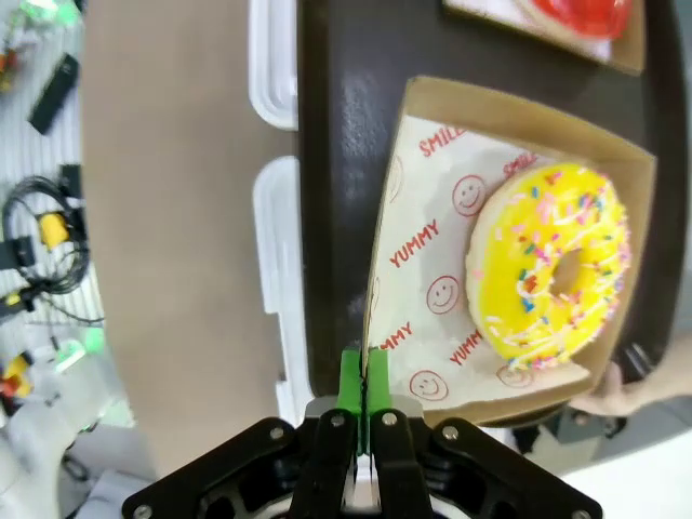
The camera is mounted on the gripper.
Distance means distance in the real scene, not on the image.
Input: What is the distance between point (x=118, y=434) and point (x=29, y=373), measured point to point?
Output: 124.7 centimetres
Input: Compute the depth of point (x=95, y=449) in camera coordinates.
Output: 165.0 centimetres
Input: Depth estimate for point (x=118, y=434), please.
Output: 162.7 centimetres
